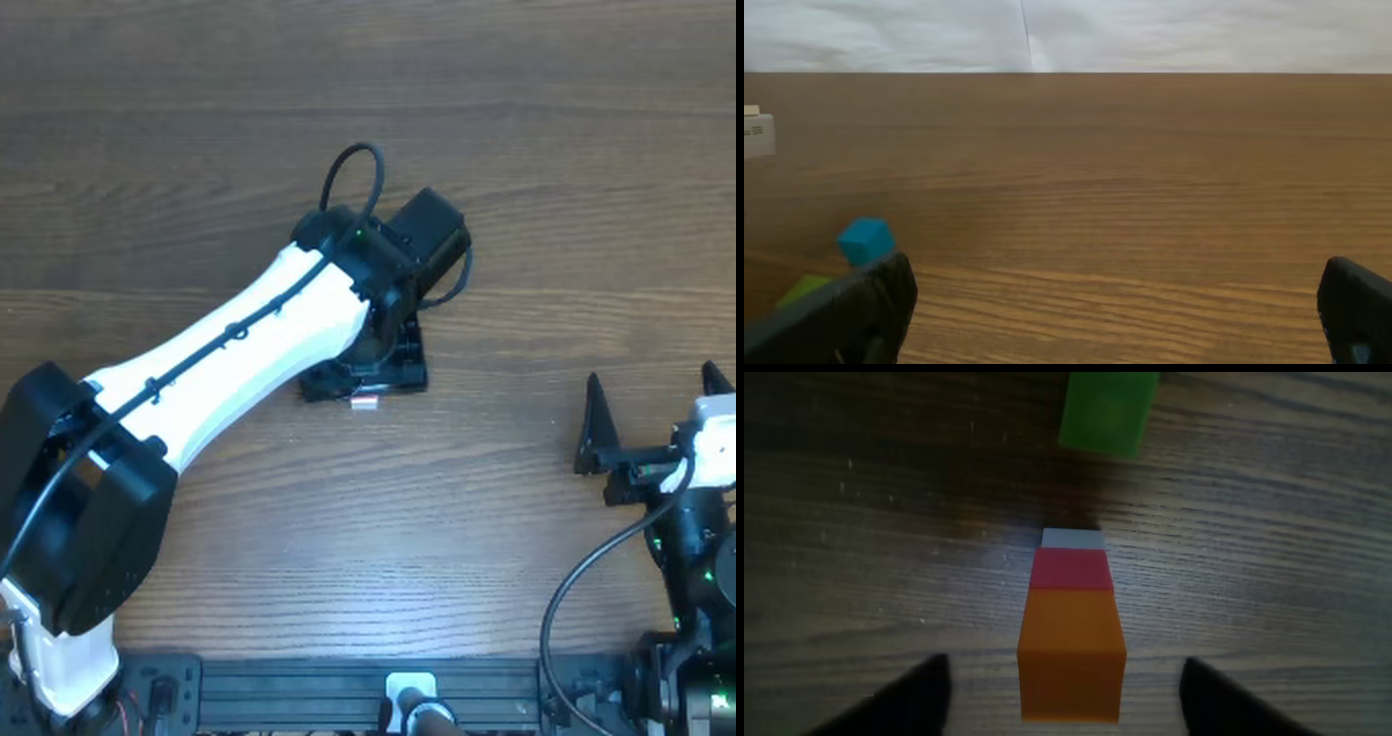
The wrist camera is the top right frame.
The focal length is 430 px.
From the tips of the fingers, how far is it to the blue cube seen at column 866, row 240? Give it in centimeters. That's about 30.7cm.
